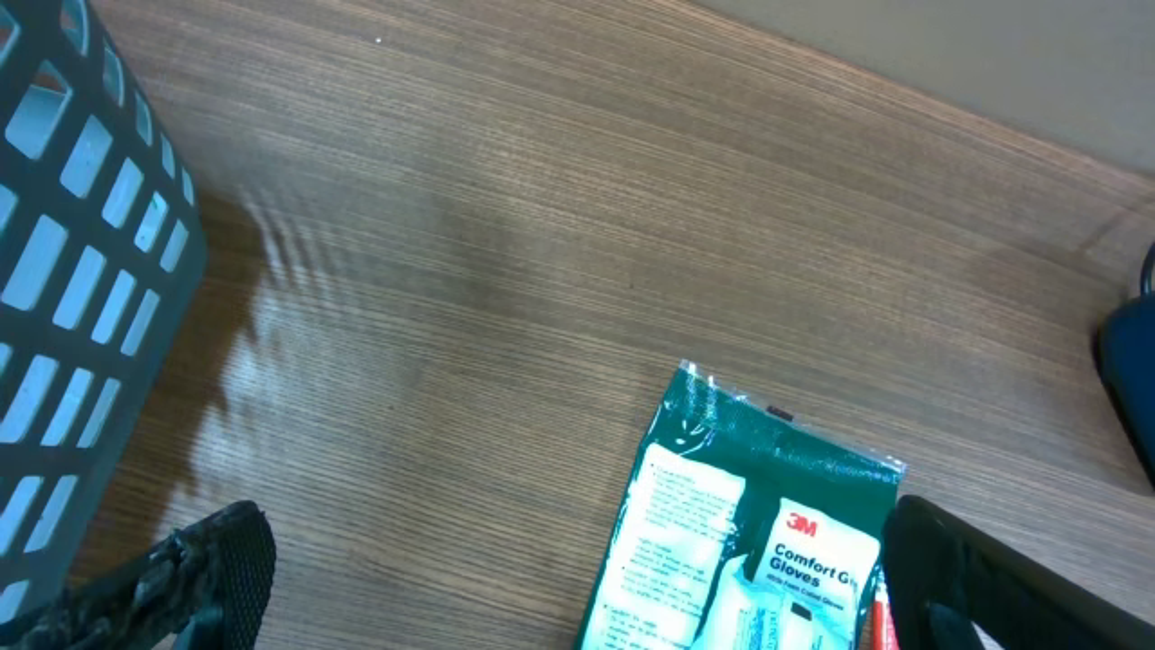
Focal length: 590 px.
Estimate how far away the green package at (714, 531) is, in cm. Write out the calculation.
Physical span ≈ 13.4 cm
Edge pixels: (623, 501), (874, 583)
Span in the image = √((874 − 623)² + (583 − 501)²) = 264 px
Depth = focal length × physical span ÷ span in the image = 590 × 13.4 ÷ 264 = 29.9 cm
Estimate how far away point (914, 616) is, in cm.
8.4
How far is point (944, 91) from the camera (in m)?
0.41
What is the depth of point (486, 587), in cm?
27.3
